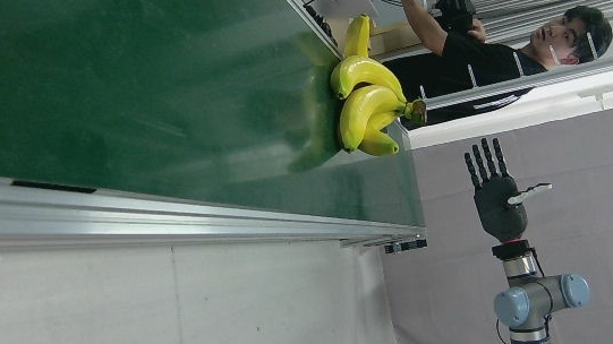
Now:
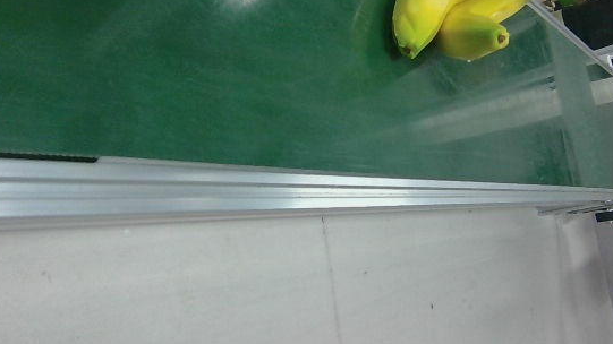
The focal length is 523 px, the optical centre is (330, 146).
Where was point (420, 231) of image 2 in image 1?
[251, 261]
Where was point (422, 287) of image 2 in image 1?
[250, 312]
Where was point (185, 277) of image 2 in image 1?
[51, 304]
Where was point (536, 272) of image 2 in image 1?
[338, 297]
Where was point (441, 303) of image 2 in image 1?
[265, 326]
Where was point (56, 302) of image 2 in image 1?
out of view
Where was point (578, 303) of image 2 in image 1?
[369, 324]
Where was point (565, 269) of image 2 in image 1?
[360, 295]
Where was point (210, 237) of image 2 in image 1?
[75, 265]
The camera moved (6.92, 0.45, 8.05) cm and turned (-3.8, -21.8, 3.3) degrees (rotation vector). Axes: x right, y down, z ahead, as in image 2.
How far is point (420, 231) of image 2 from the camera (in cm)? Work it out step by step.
Match in image 1: (251, 261)
Lens distortion: small
With the camera's turn undone = (251, 261) rotated by (3.8, 21.8, -3.3) degrees = (458, 225)
Shift in x = 458 - 420 = 38 px
Pixels from centre = 458 - 330 = 128 px
Depth = (focal length * move right - pixels from centre * move ahead) / shift = (523 * 6.92 - 128 * 8.05) / 38 = (3619.16 - 1030.4) / 38 = 2588.76 / 38 = 68.1 cm
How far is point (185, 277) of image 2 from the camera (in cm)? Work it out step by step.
Match in image 1: (51, 304)
Lens distortion: small
With the camera's turn undone = (51, 304) rotated by (3.8, 21.8, -3.3) degrees = (282, 260)
Shift in x = 282 - 185 = 97 px
Pixels from centre = 282 - 330 = -48 px
Depth = (focal length * move right - pixels from centre * move ahead) / shift = (523 * 6.92 - (-48) * 8.05) / 97 = (3619.16 - (-386.4)) / 97 = 4005.56 / 97 = 41.3 cm
